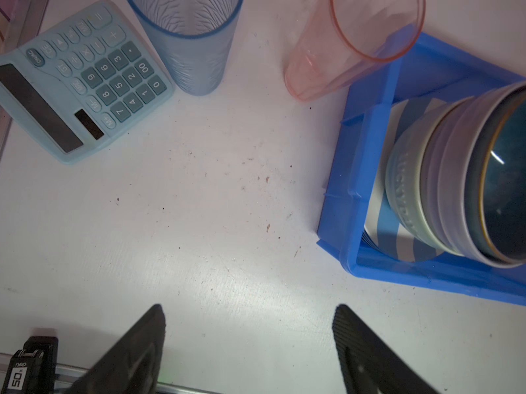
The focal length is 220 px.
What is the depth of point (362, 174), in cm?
22.2
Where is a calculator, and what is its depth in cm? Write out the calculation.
Location: (78, 84)
Endpoints: (16, 121), (133, 34)
Size in the image = sqrt((133 - 16)^2 + (121 - 34)^2) = 146 px
Real size: about 14.6 cm
Distance = focal length * real size / size in the image = 220 * 14.6 / 146 = 22.0 cm
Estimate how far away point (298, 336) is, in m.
0.33
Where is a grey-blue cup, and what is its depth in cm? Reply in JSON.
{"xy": [198, 60], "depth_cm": 18.3}
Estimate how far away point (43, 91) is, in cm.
22.9
